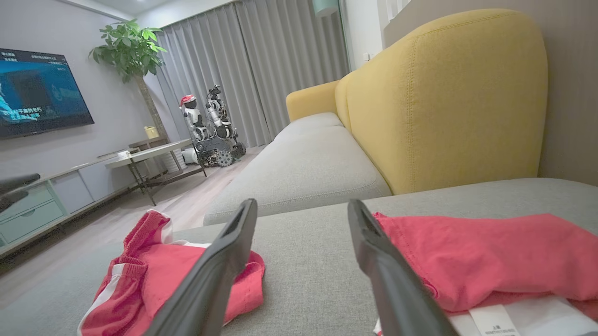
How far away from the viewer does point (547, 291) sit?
0.579ft

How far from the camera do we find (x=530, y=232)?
0.727ft

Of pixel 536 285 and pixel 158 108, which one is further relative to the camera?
pixel 158 108

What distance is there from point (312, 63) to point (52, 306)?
12.124 feet

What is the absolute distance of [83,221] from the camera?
2143mm

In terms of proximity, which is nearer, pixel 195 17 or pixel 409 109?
pixel 409 109

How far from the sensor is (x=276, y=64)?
3.43m

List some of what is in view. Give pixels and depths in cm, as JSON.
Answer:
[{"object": "yellow backrest", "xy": [444, 102], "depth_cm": 46.7}]

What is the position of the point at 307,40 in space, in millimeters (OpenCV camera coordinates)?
(107, -2118, 3283)

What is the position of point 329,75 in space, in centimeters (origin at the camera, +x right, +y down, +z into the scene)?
(44.5, -167.5, 342.5)

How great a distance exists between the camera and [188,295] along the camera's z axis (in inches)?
2.50

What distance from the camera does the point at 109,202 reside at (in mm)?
2560

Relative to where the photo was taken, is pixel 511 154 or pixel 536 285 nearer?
pixel 536 285

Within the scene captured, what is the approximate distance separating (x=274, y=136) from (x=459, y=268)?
378.4 cm

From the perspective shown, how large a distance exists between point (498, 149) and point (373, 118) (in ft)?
1.17

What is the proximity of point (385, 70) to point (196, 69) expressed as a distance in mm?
3791

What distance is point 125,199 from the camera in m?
2.54

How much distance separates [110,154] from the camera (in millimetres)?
2345
